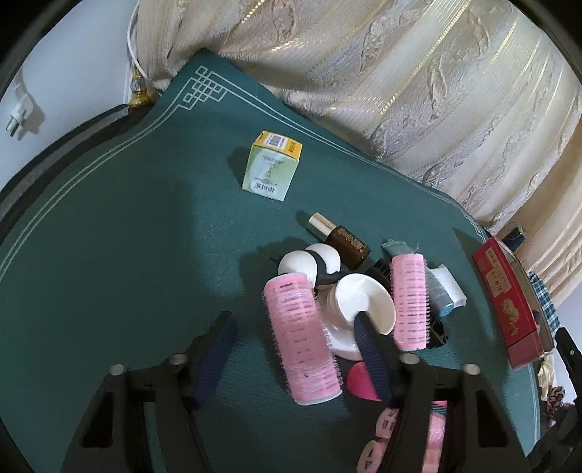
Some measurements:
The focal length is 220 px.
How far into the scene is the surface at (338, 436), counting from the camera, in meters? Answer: The surface at (338, 436) sits about 0.10 meters away.
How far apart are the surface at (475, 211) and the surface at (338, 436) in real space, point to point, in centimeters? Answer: 68 centimeters or so.
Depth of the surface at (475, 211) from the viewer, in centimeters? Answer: About 49 centimeters.
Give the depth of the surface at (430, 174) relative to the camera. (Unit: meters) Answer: I'd estimate 0.42 meters.
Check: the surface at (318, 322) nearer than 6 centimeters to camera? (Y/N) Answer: N
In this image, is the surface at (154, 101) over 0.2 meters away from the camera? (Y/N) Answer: Y
